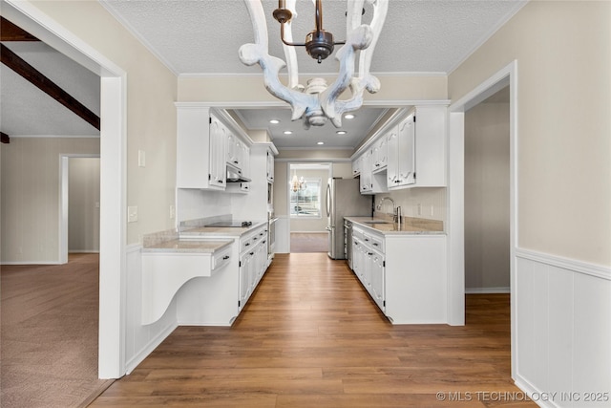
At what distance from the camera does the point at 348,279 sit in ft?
15.6

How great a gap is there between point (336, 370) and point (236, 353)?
83cm

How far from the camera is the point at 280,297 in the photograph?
3812 mm

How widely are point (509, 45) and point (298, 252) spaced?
19.8ft

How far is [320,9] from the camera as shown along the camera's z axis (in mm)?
1075

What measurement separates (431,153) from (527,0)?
1410 millimetres

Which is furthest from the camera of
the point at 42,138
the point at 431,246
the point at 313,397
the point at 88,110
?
the point at 42,138

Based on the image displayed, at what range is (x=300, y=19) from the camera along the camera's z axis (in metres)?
2.17

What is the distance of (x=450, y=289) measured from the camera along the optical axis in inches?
118

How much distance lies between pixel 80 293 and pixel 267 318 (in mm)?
2718

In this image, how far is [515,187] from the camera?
6.61ft

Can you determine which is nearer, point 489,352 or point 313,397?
point 313,397

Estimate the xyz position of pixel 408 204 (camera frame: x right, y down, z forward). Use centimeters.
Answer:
(144, 1, 414)

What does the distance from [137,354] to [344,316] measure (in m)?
1.93

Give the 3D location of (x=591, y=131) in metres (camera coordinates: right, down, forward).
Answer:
(1.43, -0.36, 1.48)

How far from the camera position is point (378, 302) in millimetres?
3338

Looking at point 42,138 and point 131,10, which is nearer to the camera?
point 131,10

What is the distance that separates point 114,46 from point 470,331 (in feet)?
12.5

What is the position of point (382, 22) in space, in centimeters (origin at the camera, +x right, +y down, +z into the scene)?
(29, -68, 111)

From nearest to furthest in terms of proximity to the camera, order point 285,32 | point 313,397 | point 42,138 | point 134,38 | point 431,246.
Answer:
point 285,32, point 313,397, point 134,38, point 431,246, point 42,138

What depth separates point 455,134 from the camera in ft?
9.88

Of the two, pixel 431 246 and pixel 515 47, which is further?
pixel 431 246

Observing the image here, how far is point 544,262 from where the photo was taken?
1.76 metres
